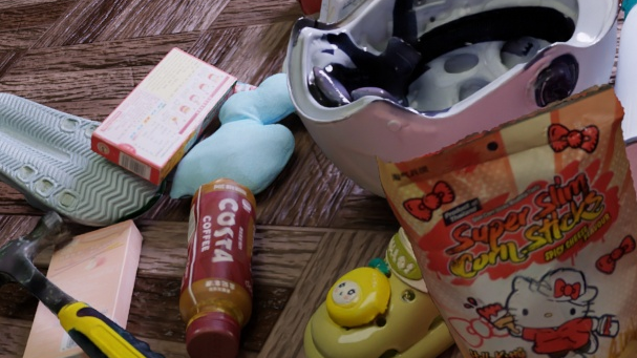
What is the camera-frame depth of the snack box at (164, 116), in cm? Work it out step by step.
Edge pixels: (204, 61), (119, 166)
Physical size across the line of sight ~ 13.2 cm
Size in the image = sqrt((204 - 119)**2 + (166 - 61)**2) = 135 px
Focal length ~ 960 px
Distance = focal length * physical size / size in the image = 960 * 13.2 / 135 = 93.9 cm
